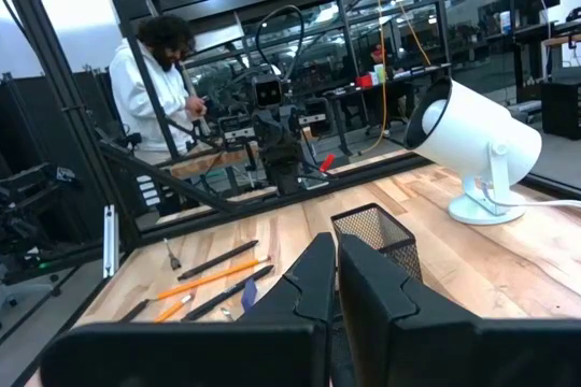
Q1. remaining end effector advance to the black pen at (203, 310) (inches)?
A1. Roughly 10.9 in ahead of the tips.

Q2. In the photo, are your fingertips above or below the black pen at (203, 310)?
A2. In the photo, the fingertips are above the black pen at (203, 310).

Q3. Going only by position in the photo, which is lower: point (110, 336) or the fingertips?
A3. In the photo, point (110, 336) appears lower than the fingertips.

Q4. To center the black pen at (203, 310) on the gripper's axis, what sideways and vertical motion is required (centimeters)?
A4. Move the gripper 14.7 cm to the left and 25.0 cm down.

